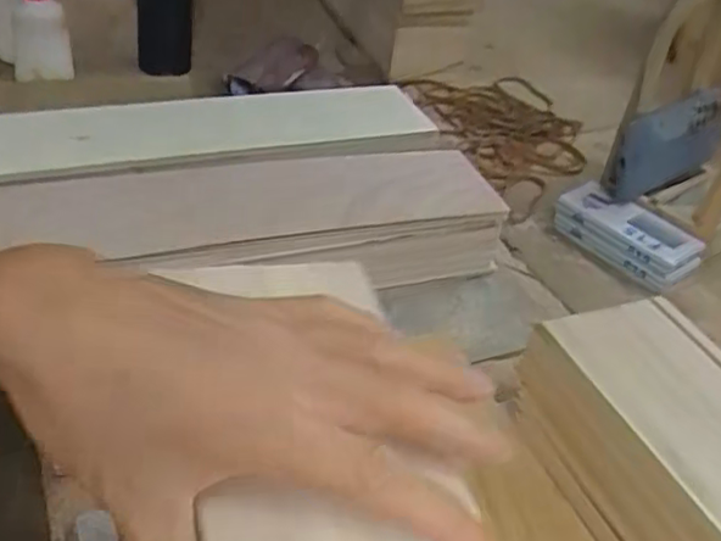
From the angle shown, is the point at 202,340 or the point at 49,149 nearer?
the point at 202,340

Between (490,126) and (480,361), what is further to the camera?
(490,126)

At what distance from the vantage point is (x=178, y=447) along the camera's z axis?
21.3cm

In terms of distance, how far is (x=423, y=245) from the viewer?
60.2 cm

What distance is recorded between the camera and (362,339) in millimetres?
258

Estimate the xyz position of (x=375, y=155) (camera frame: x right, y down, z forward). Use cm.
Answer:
(1.3, -9.8, 63.8)

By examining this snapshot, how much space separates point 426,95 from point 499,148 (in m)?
0.144

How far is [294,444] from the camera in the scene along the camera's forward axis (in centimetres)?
21.7

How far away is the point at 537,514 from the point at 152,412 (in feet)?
1.097

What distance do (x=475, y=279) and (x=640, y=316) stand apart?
0.202 meters

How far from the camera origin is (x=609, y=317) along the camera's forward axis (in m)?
0.482

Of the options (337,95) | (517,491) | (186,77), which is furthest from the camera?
(186,77)

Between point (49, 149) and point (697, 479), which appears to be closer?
point (697, 479)

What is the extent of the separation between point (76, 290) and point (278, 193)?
36.9 centimetres

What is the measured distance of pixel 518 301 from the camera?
0.615 meters

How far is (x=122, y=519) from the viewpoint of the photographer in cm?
21.9

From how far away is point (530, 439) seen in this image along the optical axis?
49.3 cm

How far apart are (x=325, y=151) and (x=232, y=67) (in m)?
0.289

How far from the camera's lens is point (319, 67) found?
0.906 metres

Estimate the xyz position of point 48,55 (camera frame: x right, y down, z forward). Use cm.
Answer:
(-37.1, -25.5, 87.1)

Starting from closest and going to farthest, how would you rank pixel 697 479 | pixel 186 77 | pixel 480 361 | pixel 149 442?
pixel 149 442
pixel 697 479
pixel 480 361
pixel 186 77

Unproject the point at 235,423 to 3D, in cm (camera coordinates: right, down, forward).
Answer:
(-3.6, 4.4, 21.3)

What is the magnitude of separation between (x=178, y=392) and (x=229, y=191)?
380 millimetres
